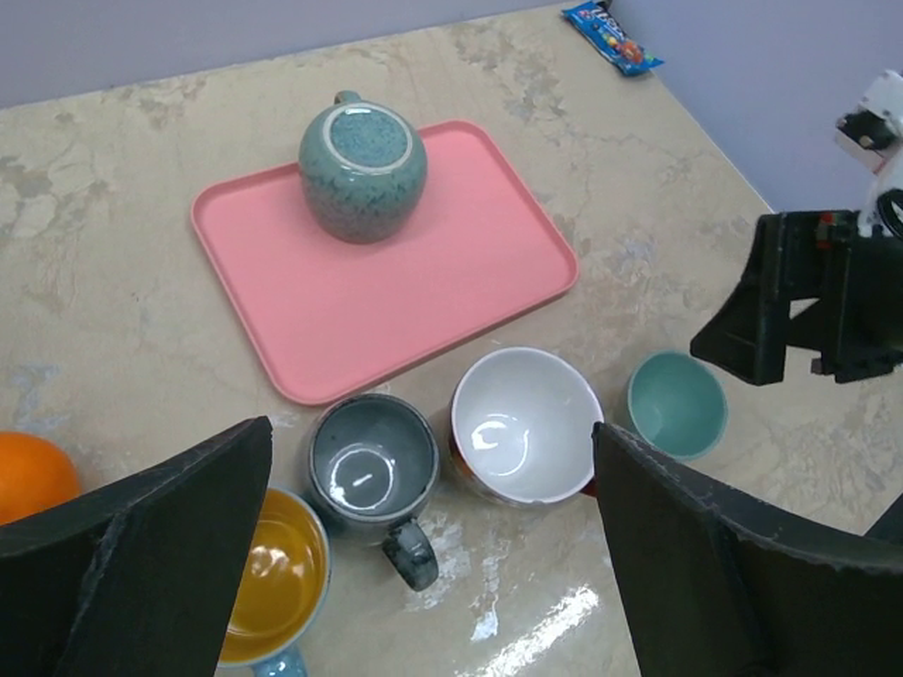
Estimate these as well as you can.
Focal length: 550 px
Suppose the orange at pixel (38, 480) doesn't move. Would the pink tray at pixel (336, 316) have to travel farther from the camera or closer to the camera to reach it?
Closer
From the camera's view, does the pink tray at pixel (336, 316) sit to the right or to the left of the teal cup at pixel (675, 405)?
Left
Moving the speckled green mug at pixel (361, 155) toward the orange at pixel (38, 480): is that a move to the left or to the right in this view?
Left
